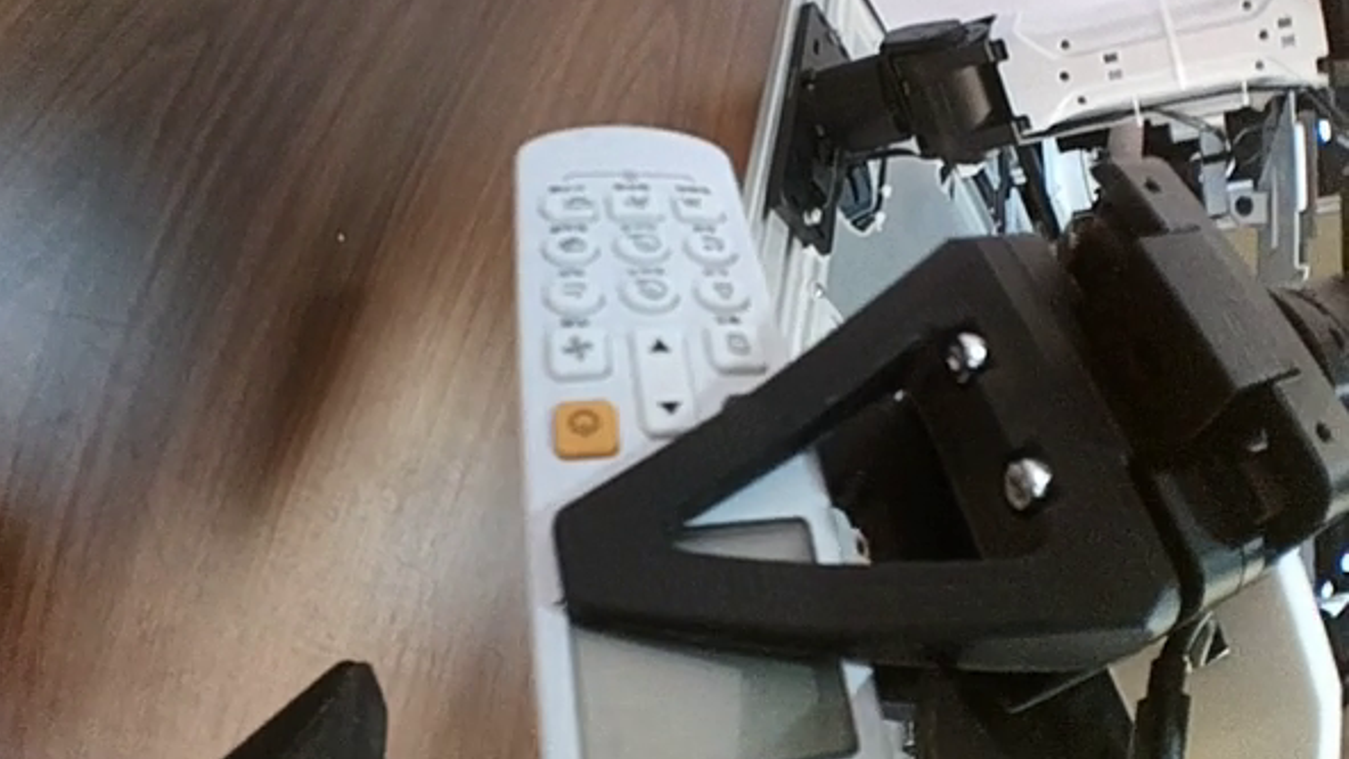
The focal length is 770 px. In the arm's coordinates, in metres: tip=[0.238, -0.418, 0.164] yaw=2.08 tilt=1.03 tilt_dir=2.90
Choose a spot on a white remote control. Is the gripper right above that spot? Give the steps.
White remote control: at (673, 741)
Spot straight below the gripper: (637, 710)
Gap right in the picture ≈ 0.003 m
Gap up in the picture ≈ -0.004 m
Picture right, in the arm's axes = (cos(yaw), sin(yaw)) = (cos(2.08), sin(2.08)) = (-0.487, 0.873)
Picture up, in the arm's axes = (-sin(yaw), cos(yaw)) = (-0.873, -0.487)
Move = gap right × picture right + gap up × picture up = 0.003 × (-0.487, 0.873) + (-0.004) × (-0.873, -0.487) = (0.002, 0.005) m
Target = tip + move = (0.238, -0.418) + (0.002, 0.005) = (0.240, -0.413) m
Length of the move = √(0.002² + 0.005²) = 0.005 m
Lined up (within 0.02 m)? 0.005 < 0.02, so yes
